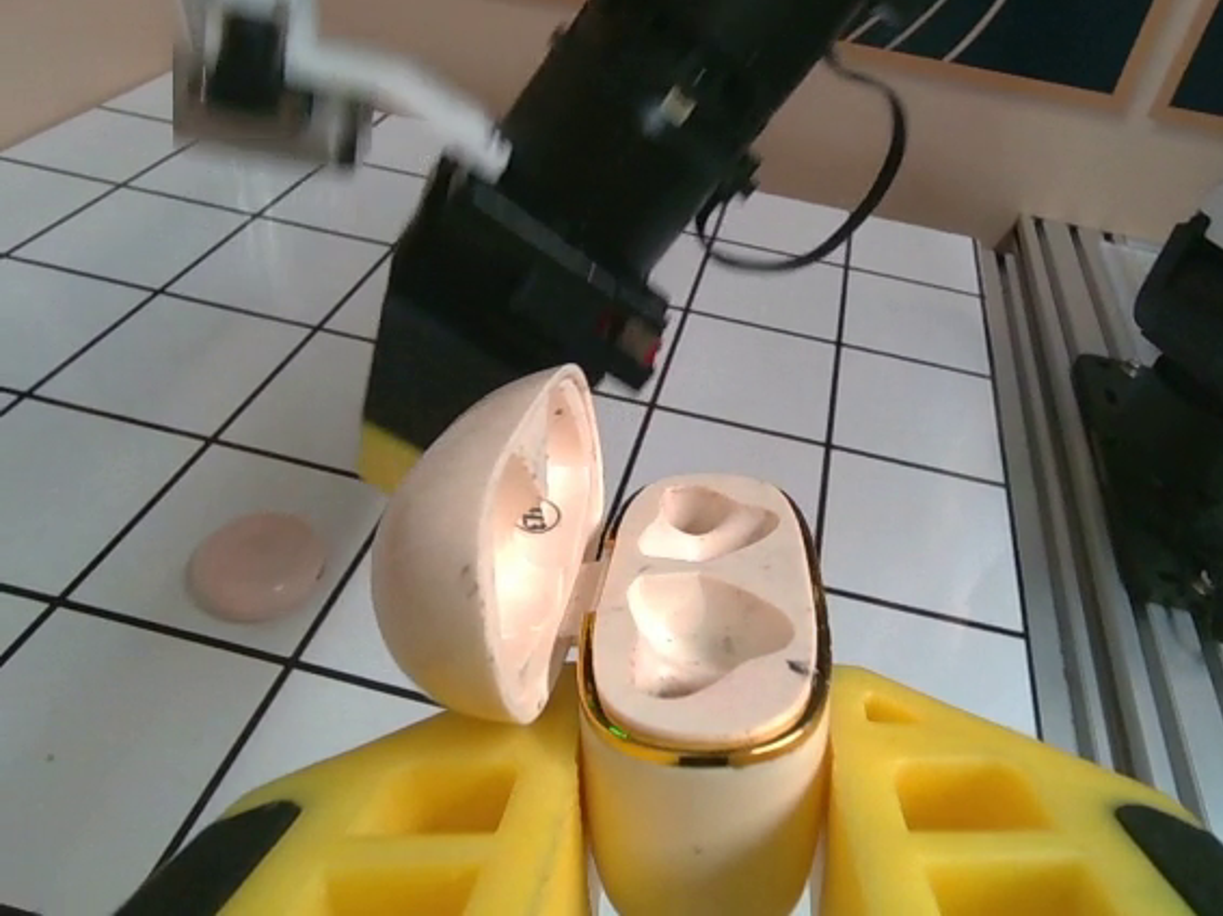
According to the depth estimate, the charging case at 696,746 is 0.06 metres from the camera.
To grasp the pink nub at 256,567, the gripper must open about 0.05 metres.
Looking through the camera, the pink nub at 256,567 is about 0.34 metres away.
